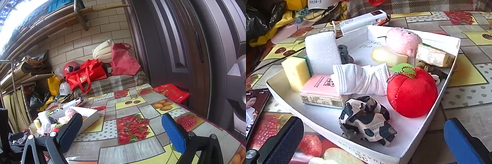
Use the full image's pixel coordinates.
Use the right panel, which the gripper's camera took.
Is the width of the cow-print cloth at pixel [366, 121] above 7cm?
no

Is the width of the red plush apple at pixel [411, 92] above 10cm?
no

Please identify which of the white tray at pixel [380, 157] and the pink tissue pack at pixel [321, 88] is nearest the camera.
the white tray

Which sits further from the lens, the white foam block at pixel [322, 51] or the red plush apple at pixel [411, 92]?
the white foam block

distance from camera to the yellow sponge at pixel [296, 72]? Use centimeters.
24.6cm

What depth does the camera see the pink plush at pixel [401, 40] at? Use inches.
11.1in

